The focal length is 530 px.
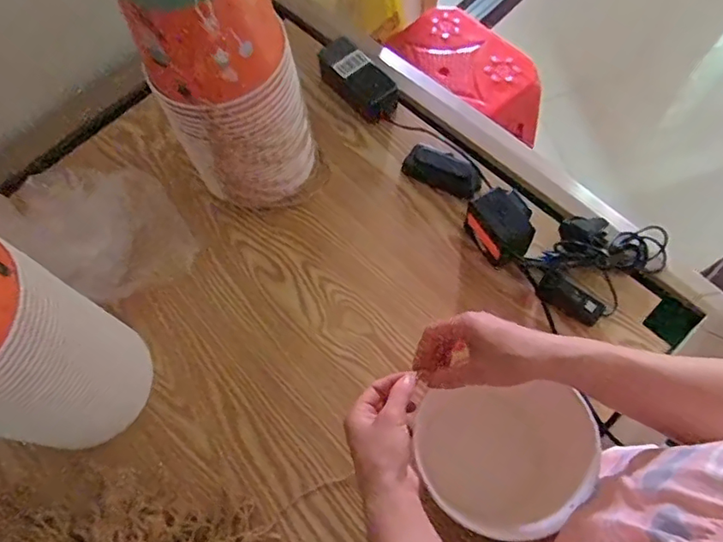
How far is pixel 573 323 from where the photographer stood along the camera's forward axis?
2.140 feet

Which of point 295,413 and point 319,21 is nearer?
point 295,413

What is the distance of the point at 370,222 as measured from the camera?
0.737 meters

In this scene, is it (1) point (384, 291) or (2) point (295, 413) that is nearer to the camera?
(2) point (295, 413)

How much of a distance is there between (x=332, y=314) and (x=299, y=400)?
0.374ft

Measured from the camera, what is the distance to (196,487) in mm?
587

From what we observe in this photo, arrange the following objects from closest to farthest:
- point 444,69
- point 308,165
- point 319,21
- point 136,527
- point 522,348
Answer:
point 522,348
point 136,527
point 308,165
point 319,21
point 444,69

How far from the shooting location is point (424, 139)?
75.4cm

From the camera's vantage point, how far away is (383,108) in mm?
782

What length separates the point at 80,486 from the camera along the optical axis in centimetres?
58.8

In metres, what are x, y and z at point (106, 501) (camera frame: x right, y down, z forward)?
(-0.279, 0.253, 0.572)

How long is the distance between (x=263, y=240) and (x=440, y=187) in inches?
9.92

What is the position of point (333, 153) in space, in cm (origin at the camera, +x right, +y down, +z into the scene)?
(-4.0, -16.9, 77.9)

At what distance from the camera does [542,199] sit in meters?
0.753

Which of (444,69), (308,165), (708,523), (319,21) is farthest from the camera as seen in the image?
(444,69)

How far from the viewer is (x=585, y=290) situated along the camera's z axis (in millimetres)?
654

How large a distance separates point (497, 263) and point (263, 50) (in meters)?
0.375

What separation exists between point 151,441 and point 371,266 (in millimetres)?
344

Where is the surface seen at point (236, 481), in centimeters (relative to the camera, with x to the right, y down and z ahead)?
(-14.0, 23.8, 59.2)

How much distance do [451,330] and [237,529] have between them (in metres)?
0.324

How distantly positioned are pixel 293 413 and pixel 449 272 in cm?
26.5

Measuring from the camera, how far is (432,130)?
0.771 meters

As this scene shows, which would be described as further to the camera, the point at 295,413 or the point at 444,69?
the point at 444,69
